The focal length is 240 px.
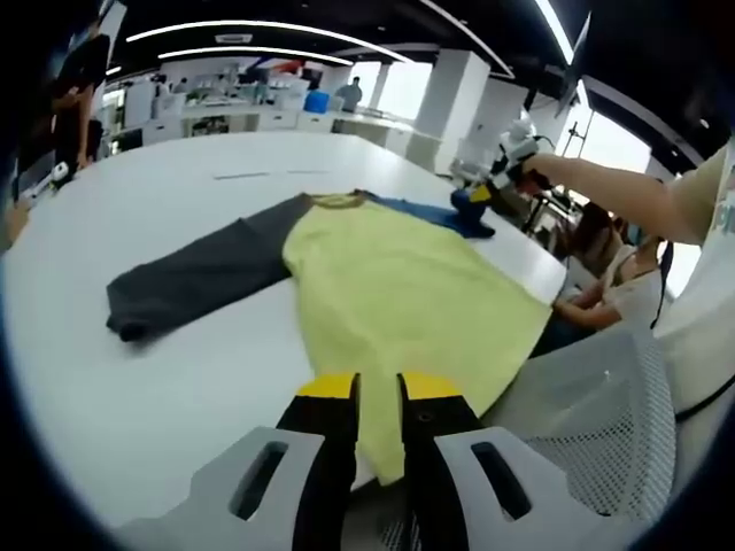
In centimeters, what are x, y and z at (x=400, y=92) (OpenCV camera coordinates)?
(52.3, -410.8, 448.5)

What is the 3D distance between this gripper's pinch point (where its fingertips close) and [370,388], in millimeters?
79

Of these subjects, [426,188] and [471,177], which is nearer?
[426,188]

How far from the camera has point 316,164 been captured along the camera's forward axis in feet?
1.997

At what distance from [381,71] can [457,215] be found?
6.386 m

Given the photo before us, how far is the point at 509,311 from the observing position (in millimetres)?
315

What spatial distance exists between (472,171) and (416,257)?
10.739 ft

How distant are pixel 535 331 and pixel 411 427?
310 millimetres

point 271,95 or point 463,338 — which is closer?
point 463,338

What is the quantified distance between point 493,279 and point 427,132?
4303 mm

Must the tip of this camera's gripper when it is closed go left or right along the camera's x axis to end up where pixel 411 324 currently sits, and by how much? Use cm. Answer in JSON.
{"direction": "right", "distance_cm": 3.9}

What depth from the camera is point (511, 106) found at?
3313 millimetres

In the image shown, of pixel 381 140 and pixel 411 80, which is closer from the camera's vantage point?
pixel 381 140

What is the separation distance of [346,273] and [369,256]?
0.171ft

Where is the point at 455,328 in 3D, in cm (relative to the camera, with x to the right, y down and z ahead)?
(9.0, 6.7, 26.5)

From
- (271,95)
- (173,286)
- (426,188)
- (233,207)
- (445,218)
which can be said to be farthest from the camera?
(271,95)

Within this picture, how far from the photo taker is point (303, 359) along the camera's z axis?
19.3 cm

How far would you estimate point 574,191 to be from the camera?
0.314 metres

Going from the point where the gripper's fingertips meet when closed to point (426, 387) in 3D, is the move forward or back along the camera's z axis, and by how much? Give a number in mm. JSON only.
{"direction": "back", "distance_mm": 30}

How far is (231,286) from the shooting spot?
0.738ft

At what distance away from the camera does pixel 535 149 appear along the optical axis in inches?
13.56

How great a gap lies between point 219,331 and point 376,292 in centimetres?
17.4

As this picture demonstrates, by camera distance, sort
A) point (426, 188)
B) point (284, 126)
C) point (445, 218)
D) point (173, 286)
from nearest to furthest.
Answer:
point (173, 286) < point (445, 218) < point (426, 188) < point (284, 126)

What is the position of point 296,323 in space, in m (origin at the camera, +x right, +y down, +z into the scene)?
(-0.077, 0.050, 0.220)

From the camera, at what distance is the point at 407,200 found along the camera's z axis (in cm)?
54.9

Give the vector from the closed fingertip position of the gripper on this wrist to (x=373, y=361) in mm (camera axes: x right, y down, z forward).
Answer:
(-1, 30, 84)

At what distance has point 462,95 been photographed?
3149 mm
